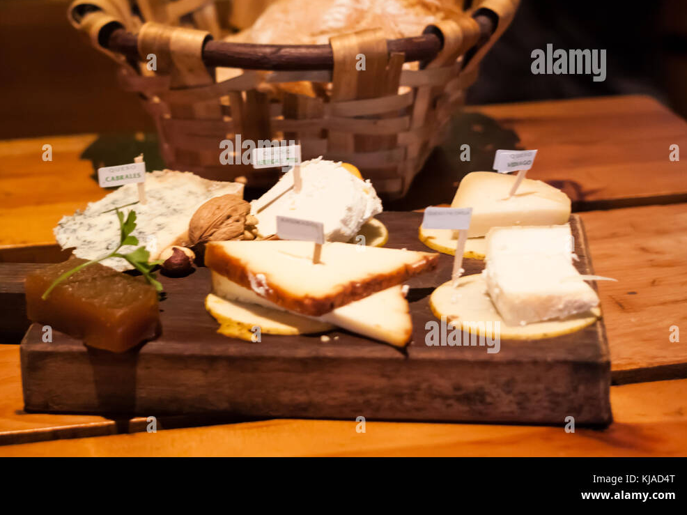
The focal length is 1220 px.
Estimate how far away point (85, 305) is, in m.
0.530
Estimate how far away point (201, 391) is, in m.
0.536
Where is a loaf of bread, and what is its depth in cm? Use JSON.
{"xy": [346, 9], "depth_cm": 68.3}
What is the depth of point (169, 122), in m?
0.665
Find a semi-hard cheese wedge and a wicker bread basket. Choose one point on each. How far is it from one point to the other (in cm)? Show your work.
Semi-hard cheese wedge: pixel (313, 278), depth ≈ 54.0 cm
Wicker bread basket: pixel (253, 100), depth ≈ 63.7 cm
Difference in the image plane ≈ 9.0 cm
Depth difference = 63.7 - 54.0 = 9.7 cm
Distance = sqrt(difference in the image plane^2 + depth difference^2) = sqrt(9.0^2 + 9.7^2) = 13.2 cm
